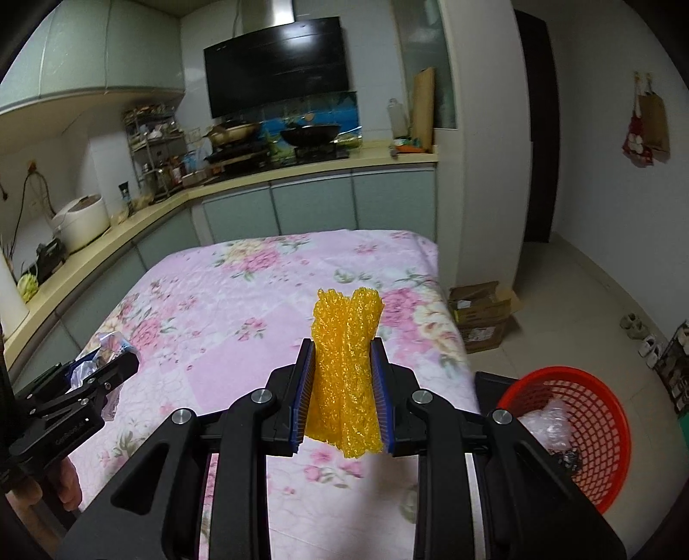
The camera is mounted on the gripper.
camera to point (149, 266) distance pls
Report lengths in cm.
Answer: That's 81.9 centimetres.
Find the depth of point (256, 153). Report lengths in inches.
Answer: Maybe 46.1 inches.
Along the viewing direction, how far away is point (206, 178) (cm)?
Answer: It's roughly 133.9 centimetres from the lens.
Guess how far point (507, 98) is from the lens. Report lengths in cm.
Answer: 62.4 centimetres.
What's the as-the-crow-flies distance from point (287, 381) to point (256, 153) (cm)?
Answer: That's roughly 135.1 centimetres.
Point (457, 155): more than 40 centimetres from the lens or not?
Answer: yes
